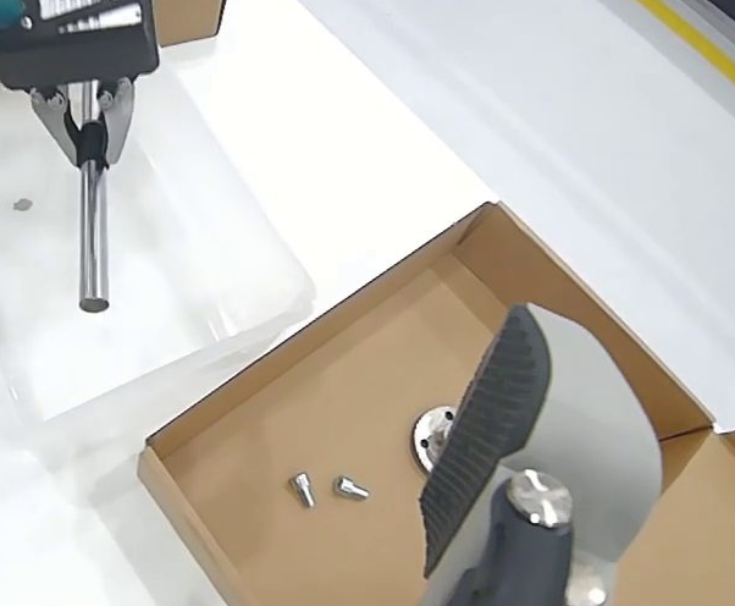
[request] What's the camera depth reading for pixel column 120, row 183? Use a full sentence.
[reply] The camera is separated from pixel column 120, row 183 by 42.7 centimetres.
[request] Please tell me the depth of the bin seen at column 258, row 273 as seen from the camera. Use a full sentence.
[reply] The distance from the camera to the bin seen at column 258, row 273 is 43.0 centimetres.
[request] How much distance separates the camera from pixel column 32, row 508? Use a full sentence.
[reply] In camera coordinates, pixel column 32, row 508 has a depth of 31.8 centimetres.
[request] In this image, is pixel column 121, row 424 over 26 centimetres away from the camera? Return a boolean.
[reply] true
[request] camera to the screws seen at column 352, row 488 distance pls
Use a full sentence.
[reply] From the viewpoint of this photo, the screws seen at column 352, row 488 are 38.7 centimetres away.
